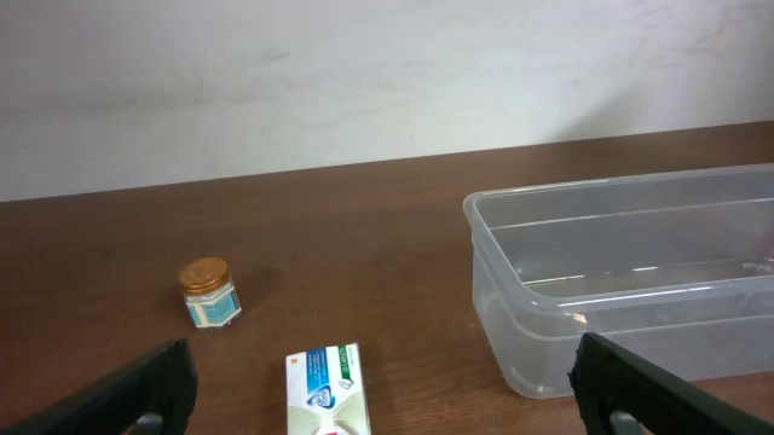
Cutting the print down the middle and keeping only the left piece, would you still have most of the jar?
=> yes
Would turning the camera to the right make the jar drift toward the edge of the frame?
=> yes
